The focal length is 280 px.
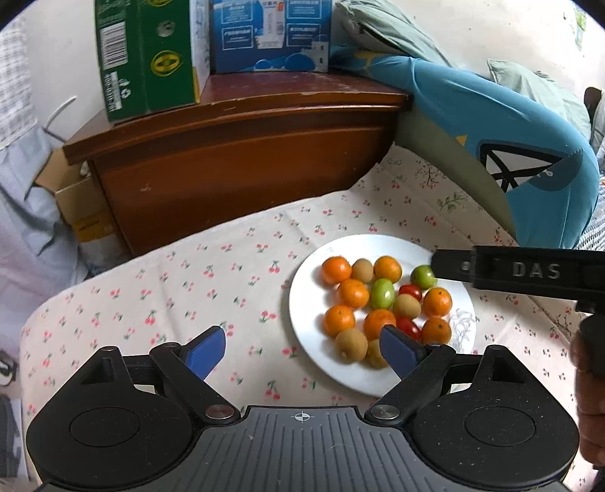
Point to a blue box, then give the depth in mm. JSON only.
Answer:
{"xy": [268, 34], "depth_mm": 413}

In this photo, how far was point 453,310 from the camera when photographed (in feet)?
0.917

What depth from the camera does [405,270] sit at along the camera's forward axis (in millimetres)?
326

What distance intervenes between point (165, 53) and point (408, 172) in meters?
0.359

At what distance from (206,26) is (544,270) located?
1.853 feet

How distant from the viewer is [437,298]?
267 millimetres

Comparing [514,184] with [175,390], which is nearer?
[175,390]

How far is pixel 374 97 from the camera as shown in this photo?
1.107 ft

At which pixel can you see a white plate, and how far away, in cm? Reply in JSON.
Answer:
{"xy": [306, 302], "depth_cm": 28.2}

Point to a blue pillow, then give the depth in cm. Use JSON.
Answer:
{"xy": [510, 144], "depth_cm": 23.5}

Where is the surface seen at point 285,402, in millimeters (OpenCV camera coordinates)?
(-16, 121, 221)

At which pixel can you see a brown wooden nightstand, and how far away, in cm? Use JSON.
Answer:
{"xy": [235, 151], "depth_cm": 34.5}

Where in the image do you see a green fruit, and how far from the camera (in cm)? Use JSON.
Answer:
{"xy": [423, 276], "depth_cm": 29.0}

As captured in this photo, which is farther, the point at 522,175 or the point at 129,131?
the point at 129,131

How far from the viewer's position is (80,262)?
0.470 meters

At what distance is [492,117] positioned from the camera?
24.4cm

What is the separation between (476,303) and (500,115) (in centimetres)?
22.9

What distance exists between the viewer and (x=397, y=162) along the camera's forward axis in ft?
1.315

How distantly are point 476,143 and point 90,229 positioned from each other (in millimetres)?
669

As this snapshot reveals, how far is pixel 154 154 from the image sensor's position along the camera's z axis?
30.1cm

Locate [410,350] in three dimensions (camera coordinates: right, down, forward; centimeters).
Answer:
(4.3, 3.6, 10.4)

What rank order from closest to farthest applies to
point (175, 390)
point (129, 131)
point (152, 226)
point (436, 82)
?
point (175, 390), point (129, 131), point (436, 82), point (152, 226)

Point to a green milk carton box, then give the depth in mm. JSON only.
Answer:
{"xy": [148, 56], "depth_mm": 210}
